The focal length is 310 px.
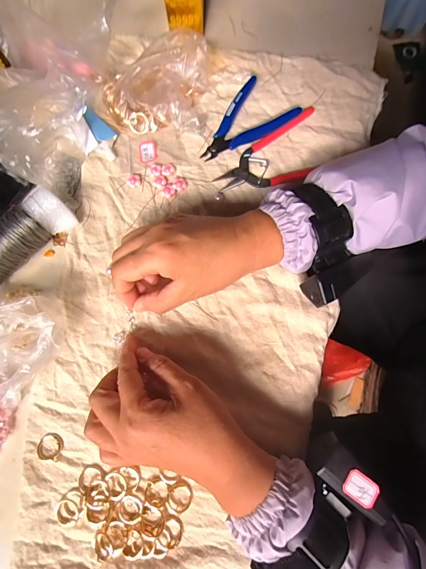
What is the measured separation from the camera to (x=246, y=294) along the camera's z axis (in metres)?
0.318

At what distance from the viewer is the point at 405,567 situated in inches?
8.87

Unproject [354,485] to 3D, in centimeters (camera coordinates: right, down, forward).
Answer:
(10.9, 15.5, 23.7)

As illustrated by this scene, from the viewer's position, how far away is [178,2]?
356 mm

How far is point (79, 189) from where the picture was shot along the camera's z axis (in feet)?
1.150

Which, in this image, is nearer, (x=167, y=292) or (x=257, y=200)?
(x=167, y=292)

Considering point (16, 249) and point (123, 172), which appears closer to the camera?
point (16, 249)

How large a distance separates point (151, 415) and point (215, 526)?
13.2 centimetres

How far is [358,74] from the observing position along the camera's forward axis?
374mm

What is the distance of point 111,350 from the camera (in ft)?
1.008

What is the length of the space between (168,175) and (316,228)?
0.178 m

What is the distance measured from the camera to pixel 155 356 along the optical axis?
0.278m

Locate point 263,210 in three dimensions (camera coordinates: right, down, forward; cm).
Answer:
(4.7, -6.9, 28.5)

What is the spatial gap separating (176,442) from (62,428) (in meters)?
0.133

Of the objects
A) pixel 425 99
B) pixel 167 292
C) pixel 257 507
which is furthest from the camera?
pixel 425 99

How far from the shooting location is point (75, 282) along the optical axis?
323 mm

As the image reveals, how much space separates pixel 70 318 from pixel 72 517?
17.8 centimetres

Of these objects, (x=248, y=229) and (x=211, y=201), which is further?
(x=211, y=201)

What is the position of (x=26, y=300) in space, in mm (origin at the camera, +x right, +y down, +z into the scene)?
(-169, 14, 278)

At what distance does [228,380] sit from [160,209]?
0.196 m

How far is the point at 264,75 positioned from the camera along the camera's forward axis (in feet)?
1.250

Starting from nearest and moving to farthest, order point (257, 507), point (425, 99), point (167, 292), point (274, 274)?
1. point (257, 507)
2. point (167, 292)
3. point (274, 274)
4. point (425, 99)

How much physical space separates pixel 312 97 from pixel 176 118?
0.169 meters
